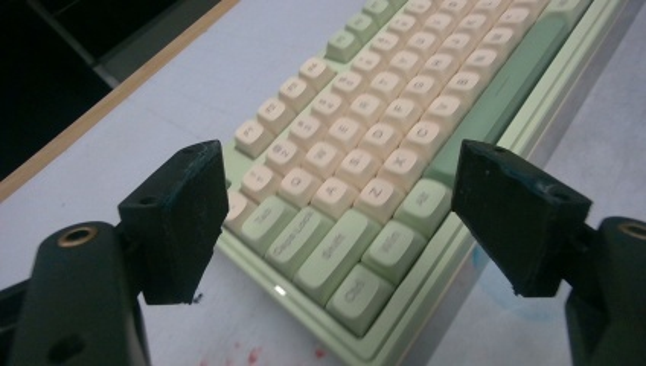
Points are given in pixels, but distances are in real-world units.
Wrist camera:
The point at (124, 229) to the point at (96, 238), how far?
6 millimetres

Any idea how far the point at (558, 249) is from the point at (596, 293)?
12 millimetres

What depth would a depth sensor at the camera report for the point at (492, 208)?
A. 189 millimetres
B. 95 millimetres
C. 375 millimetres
B

